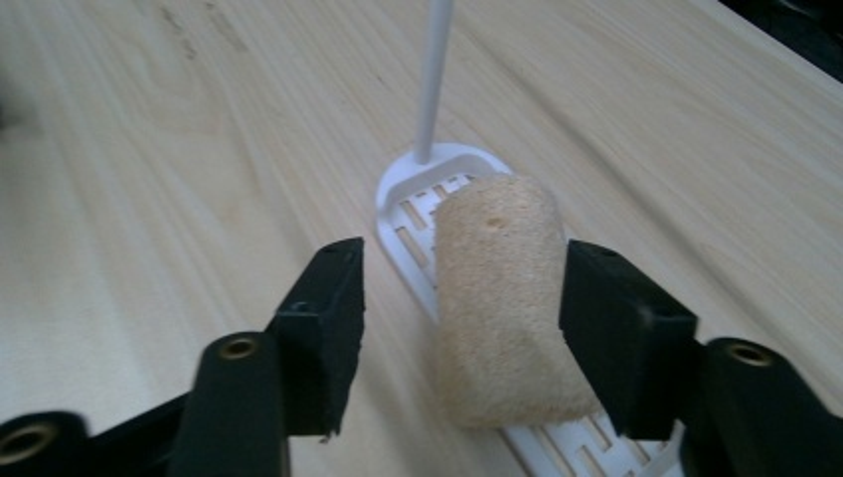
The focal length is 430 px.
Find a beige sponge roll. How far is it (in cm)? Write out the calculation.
Position in the image: (513, 382)
Opposite edges: (476, 182), (524, 423)
Size in the image = √((524 - 476)² + (423 - 182)²) = 246 px
Real size ≈ 8.2 cm
Depth = focal length · real size / size in the image = 430 · 8.2 / 246 = 14.3 cm
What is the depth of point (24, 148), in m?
0.203
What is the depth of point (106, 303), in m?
0.170
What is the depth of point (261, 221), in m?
0.194
